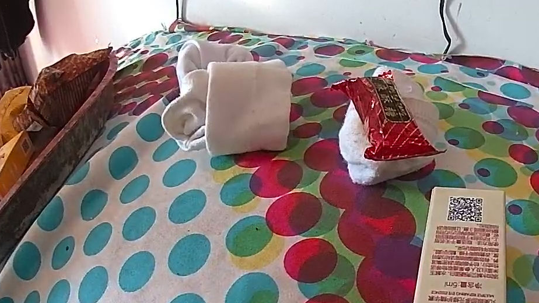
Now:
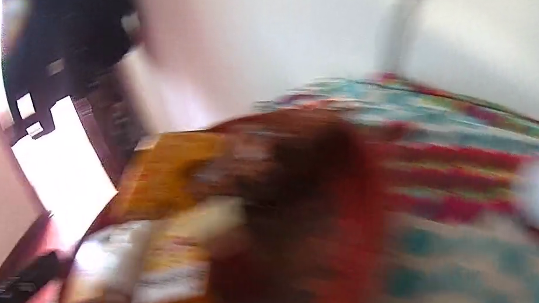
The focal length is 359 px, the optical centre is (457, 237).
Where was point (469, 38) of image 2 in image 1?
out of view
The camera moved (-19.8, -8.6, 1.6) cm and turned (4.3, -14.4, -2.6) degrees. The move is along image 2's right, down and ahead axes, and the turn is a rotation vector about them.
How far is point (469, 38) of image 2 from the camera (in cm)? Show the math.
Match in image 1: out of view, so can't triangulate
Depth by eye: about 33.1 cm
